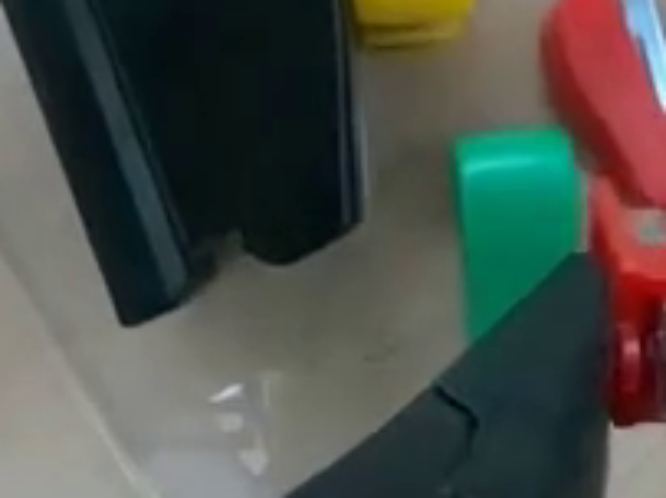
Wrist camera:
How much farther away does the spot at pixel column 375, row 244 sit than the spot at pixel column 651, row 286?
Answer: It's 9.0 cm deeper.
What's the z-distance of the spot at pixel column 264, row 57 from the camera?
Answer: 14.9 cm.
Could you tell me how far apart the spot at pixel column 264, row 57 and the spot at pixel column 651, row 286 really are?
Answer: Just about 7.4 cm.
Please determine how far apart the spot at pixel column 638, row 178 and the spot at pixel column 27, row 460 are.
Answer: 10.7 cm
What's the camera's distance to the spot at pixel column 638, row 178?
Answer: It's roughly 16.0 cm from the lens.
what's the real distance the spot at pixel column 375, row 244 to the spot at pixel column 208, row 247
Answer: Looks like 3.9 cm.
